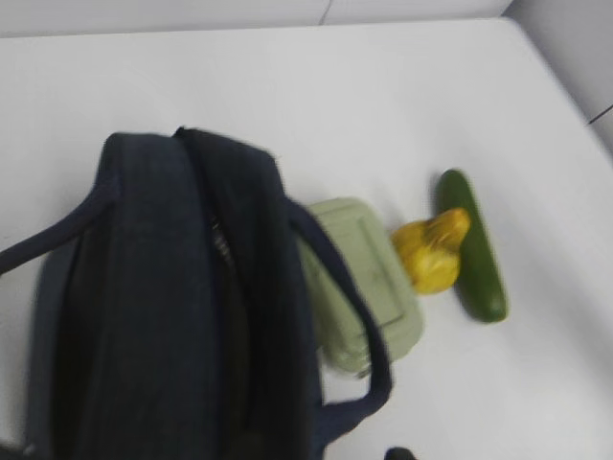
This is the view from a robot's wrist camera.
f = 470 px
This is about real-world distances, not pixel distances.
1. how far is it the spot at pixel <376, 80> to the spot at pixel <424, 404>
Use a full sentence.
As the crow flies, the spot at pixel <376, 80> to the spot at pixel <424, 404> is 0.347 m.
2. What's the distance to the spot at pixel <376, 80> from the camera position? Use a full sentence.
Along the camera's viewing axis, the spot at pixel <376, 80> is 0.541 m out.
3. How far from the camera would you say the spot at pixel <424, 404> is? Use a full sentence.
From the viewpoint of this photo, the spot at pixel <424, 404> is 0.419 m away.
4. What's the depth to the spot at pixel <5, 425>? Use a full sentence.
Measured from the camera, the spot at pixel <5, 425> is 0.316 m away.
